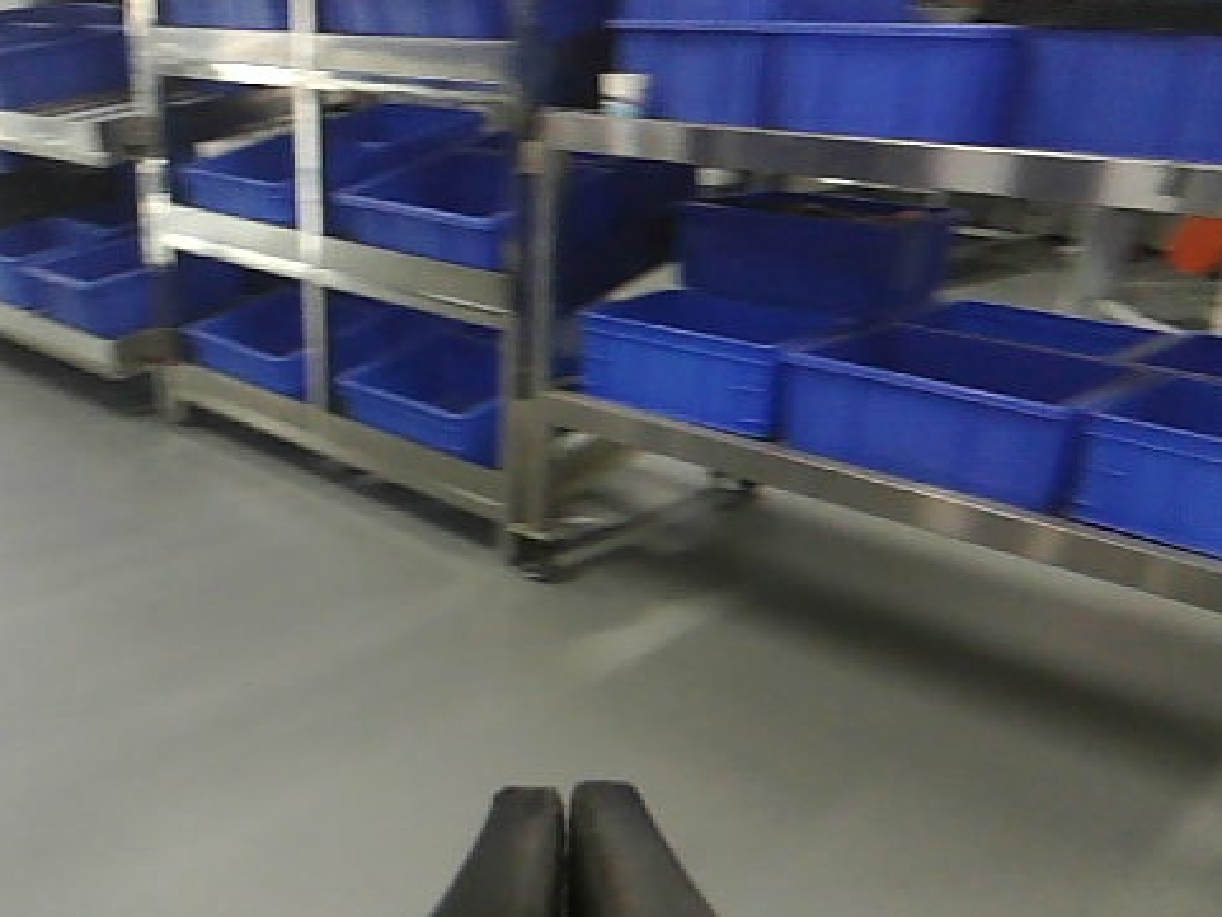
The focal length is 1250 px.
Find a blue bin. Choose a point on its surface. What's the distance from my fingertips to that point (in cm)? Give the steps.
Where the fingertips would meet: at (564, 883), depth: about 12.0 cm
Blue bin: at (974, 415), depth: about 187.6 cm
Ahead = object depth - fingertip depth = 187.6 - 12.0 = 175.6 cm
Right of the fingertips: about 61.2 cm
Down from the fingertips: about -26.2 cm
Straight-line distance = sqrt(ahead^2 + right^2 + down^2) = sqrt(175.6^2 + 61.2^2 + (-26.2)^2) = 187.8 cm
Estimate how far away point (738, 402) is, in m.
2.195
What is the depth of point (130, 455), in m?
3.160
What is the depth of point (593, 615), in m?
2.396
